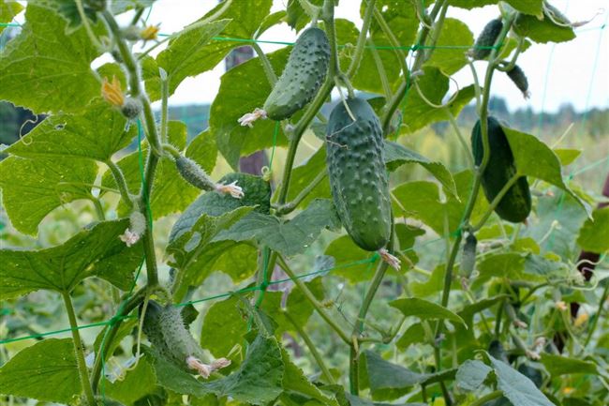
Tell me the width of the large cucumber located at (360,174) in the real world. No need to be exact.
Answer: That'd be about 4 centimeters.
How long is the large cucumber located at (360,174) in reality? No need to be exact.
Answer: It comes to about 11 centimeters.
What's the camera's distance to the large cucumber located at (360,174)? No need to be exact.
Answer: Somewhere near 91 centimeters.
